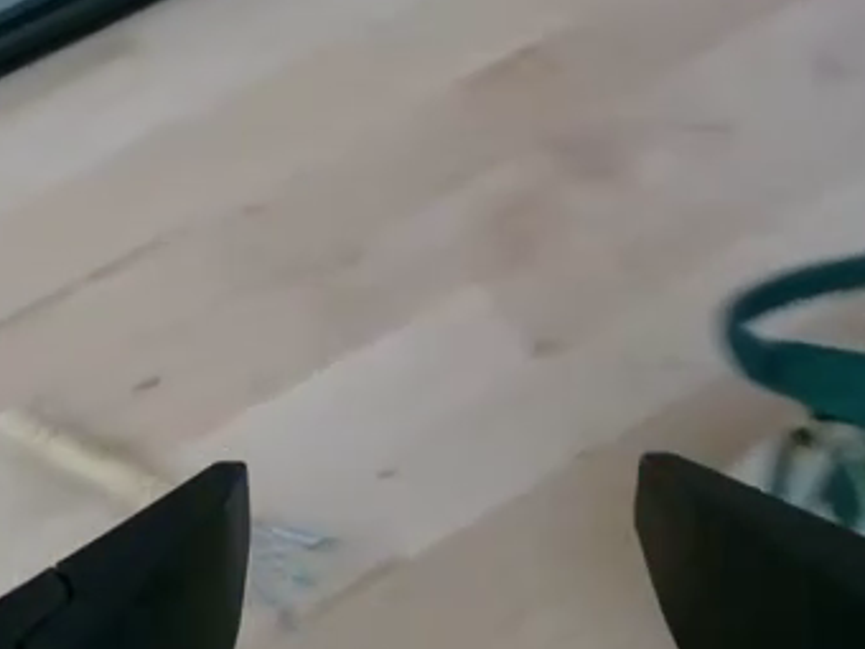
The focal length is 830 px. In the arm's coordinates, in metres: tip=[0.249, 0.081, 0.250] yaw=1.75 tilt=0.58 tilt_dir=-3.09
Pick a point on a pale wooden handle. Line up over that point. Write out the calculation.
Pale wooden handle: pixel (90, 464)
Spot straight below the gripper: (338, 520)
Offset right in the image ≈ -0.111 m
Offset up in the image ≈ 0.025 m
Image right, in the arm's axes = (cos(yaw), sin(yaw)) = (cos(1.75), sin(1.75)) = (-0.178, 0.984)
Image up, in the arm's axes = (-sin(yaw), cos(yaw)) = (-0.984, -0.178)
Move = offset right * image right + offset up * image up = -0.111 * (-0.178, 0.984) + 0.025 * (-0.984, -0.178) = (-0.005, -0.114) m
New position = tip + move = (0.249, 0.081) + (-0.005, -0.114) = (0.244, -0.033) m
Length of the move = sqrt((-0.005)^2 + (-0.114)^2) = 0.114 m
Lined up to begin with (within 0.02 m)? 0.114 >= 0.02, so no
